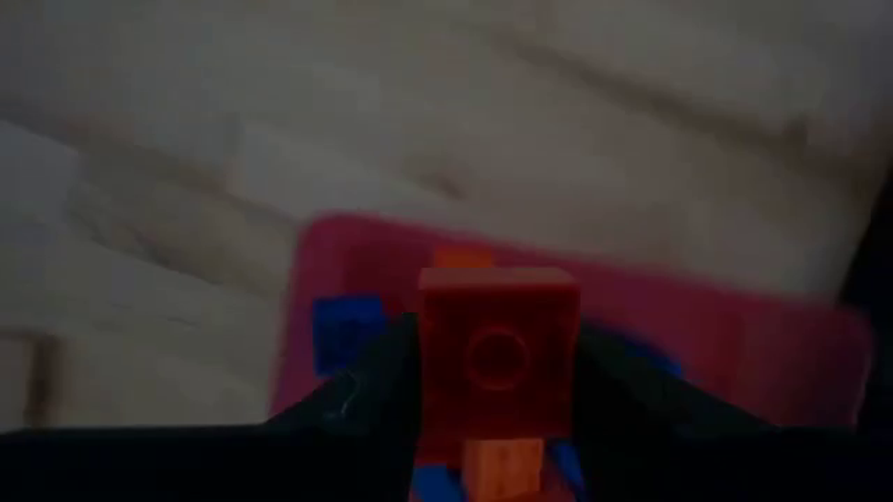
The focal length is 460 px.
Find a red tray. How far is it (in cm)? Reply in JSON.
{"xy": [770, 350], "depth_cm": 26.1}
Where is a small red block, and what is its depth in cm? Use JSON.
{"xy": [497, 313], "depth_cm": 8.2}
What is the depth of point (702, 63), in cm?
25.2
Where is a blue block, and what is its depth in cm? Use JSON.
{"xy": [349, 315], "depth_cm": 20.5}
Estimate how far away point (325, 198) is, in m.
0.251
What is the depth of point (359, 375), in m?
0.073
